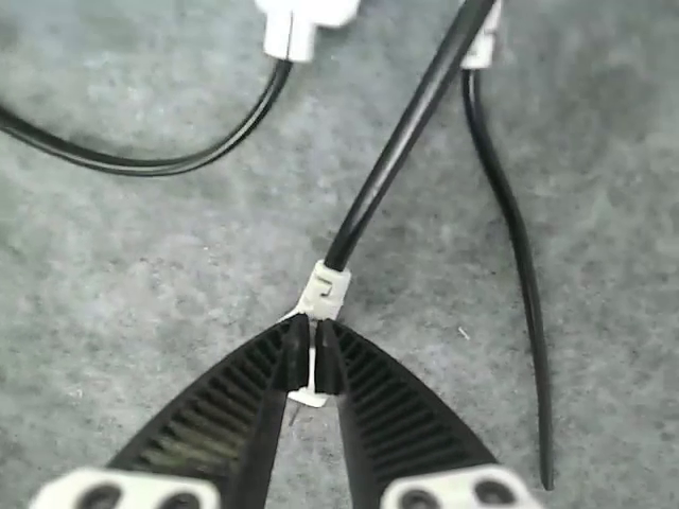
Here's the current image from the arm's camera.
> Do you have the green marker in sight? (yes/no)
No.
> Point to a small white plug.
(x=324, y=292)
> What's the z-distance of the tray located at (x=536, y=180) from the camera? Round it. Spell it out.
Not in the image.
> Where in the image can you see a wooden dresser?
Not in frame.
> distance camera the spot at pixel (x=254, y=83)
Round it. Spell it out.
Eleven centimetres.
